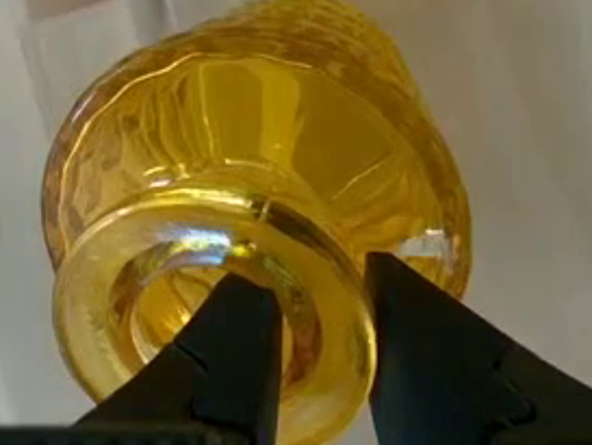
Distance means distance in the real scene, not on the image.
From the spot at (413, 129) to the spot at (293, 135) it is two centimetres.
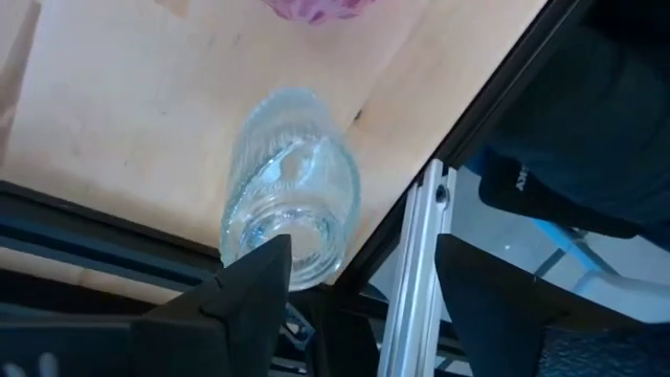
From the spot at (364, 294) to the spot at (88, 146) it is seventeen centimetres.
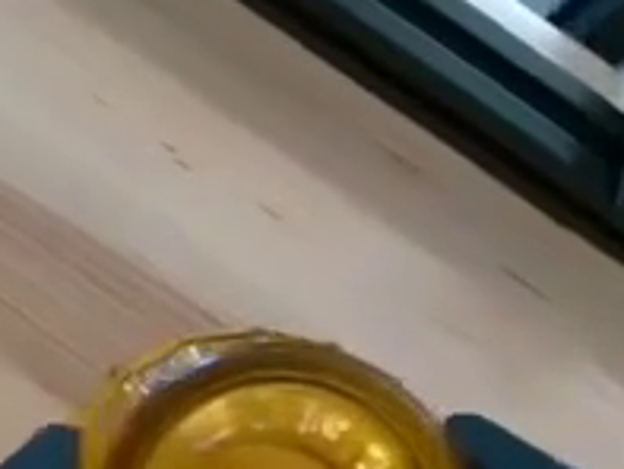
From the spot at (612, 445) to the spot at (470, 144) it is seven centimetres.
